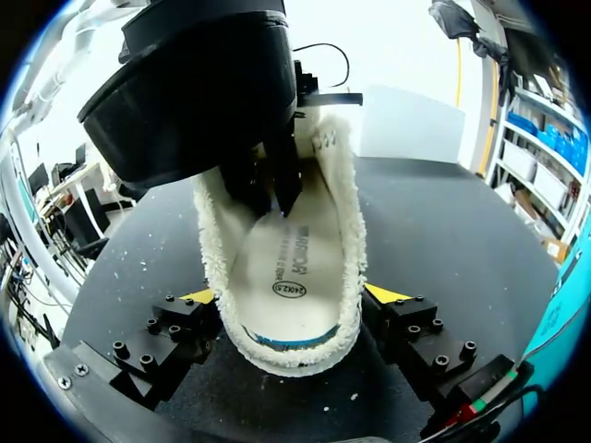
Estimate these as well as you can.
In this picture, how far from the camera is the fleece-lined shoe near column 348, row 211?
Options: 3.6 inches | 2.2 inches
3.6 inches
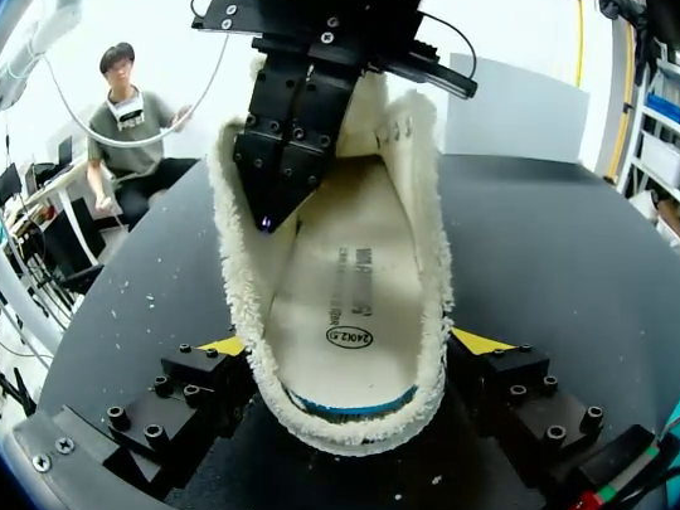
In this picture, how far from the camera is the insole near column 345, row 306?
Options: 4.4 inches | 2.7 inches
4.4 inches
